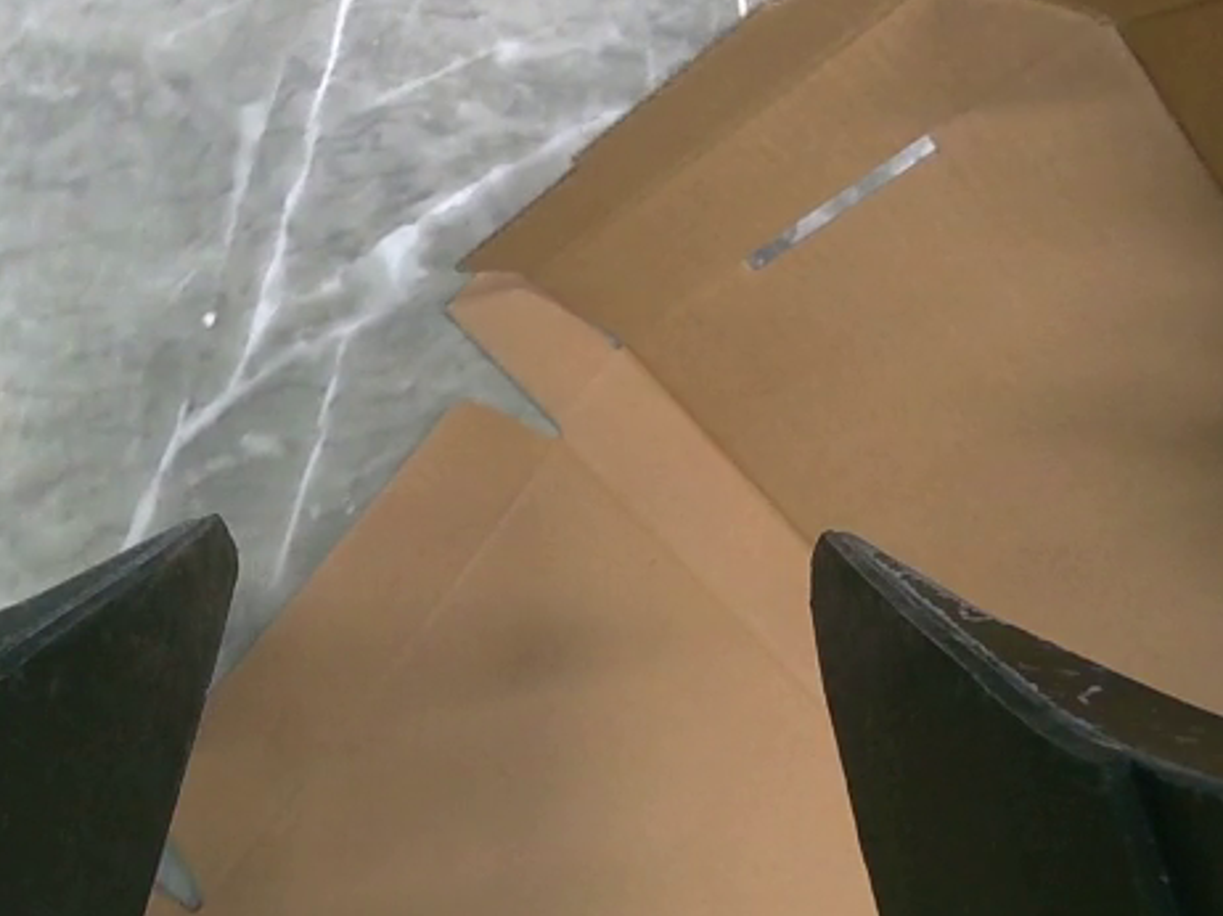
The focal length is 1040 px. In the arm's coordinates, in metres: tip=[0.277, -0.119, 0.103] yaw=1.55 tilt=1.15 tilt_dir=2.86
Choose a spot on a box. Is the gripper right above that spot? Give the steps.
Box: at (964, 271)
Where the gripper would land: (316, 574)
Gap right in the picture ≈ 0.123 m
Gap up in the picture ≈ 0.072 m
Picture right, in the arm's axes = (cos(yaw), sin(yaw)) = (cos(1.55), sin(1.55)) = (0.021, 1.000)
Picture up, in the arm's axes = (-sin(yaw), cos(yaw)) = (-1.000, 0.021)
Move = gap right * picture right + gap up * picture up = 0.123 * (0.021, 1.000) + 0.072 * (-1.000, 0.021) = (-0.069, 0.125) m
New position = tip + move = (0.277, -0.119) + (-0.069, 0.125) = (0.208, 0.006) m
Distance to move = sqrt((-0.069)^2 + 0.125^2) = 0.143 m
Lined up (within 0.02 m)? 0.143 >= 0.02, so no
